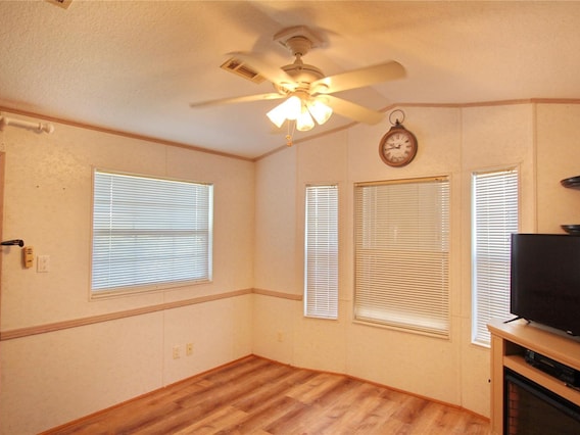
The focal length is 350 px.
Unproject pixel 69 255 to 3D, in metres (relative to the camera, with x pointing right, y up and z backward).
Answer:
(-1.74, -0.30, -2.86)

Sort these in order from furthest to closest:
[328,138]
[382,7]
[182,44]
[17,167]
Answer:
[328,138], [17,167], [182,44], [382,7]

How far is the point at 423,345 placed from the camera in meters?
3.15

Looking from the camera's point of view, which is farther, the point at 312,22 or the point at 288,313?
the point at 288,313

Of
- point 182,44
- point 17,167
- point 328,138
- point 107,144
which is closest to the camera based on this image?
point 182,44

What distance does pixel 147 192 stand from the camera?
343cm

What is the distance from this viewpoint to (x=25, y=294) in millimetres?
2637

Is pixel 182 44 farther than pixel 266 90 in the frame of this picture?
No

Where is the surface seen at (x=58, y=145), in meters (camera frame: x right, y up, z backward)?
(-1.80, 0.56, -2.81)

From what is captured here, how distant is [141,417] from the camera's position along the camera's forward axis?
2938 mm

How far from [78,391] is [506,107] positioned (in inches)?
160

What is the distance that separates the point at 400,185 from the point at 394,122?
2.00ft

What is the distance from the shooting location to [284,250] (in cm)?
404

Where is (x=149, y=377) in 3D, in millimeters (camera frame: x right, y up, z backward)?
(-1305, -1490, -3326)

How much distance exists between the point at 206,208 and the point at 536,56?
319 cm

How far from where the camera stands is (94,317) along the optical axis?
9.79 feet

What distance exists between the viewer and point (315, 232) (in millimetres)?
3834

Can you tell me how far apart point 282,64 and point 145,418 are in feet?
9.77

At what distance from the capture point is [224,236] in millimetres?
4059

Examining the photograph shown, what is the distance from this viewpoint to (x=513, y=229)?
2660mm

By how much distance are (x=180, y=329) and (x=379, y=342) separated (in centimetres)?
199

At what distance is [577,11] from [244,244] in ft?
11.6
